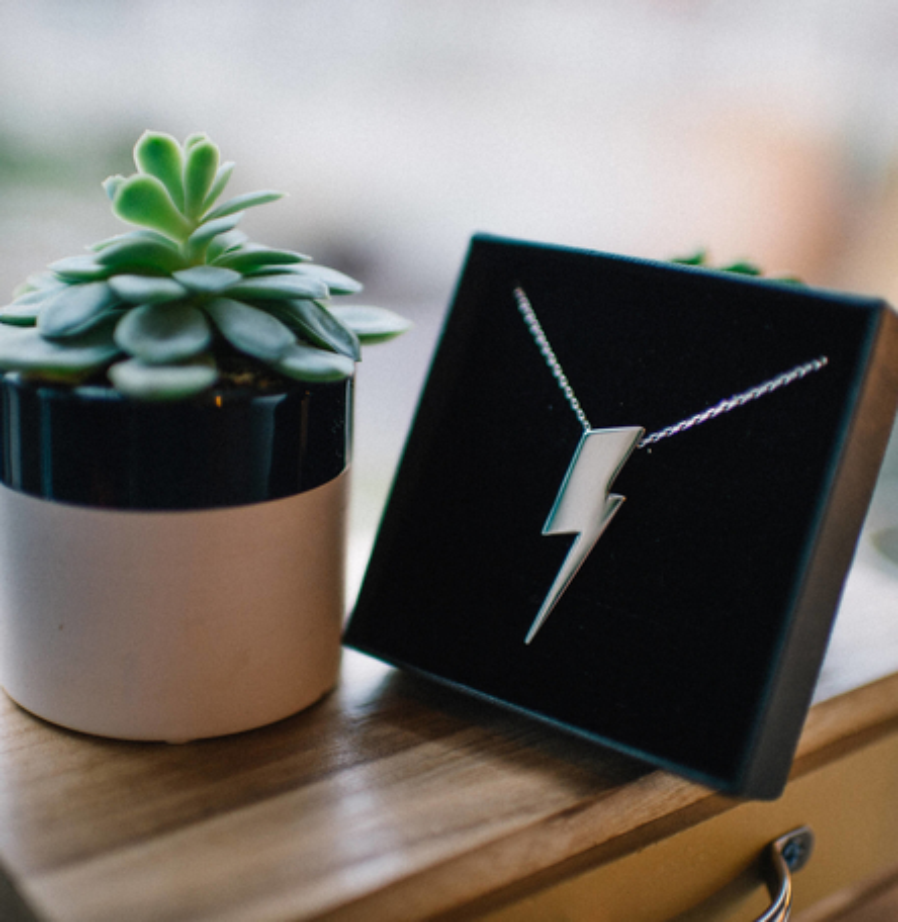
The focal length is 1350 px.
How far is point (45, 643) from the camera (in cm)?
27.2
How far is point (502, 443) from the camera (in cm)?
30.1
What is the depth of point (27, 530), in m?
0.27
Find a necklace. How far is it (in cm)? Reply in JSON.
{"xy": [607, 462], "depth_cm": 28.4}
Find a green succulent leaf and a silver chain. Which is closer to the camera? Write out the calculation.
Green succulent leaf: at (162, 379), depth ≈ 24.0 cm
Silver chain: at (676, 425), depth ≈ 28.0 cm
Compare the depths: 24.0 < 28.0
Closer: green succulent leaf
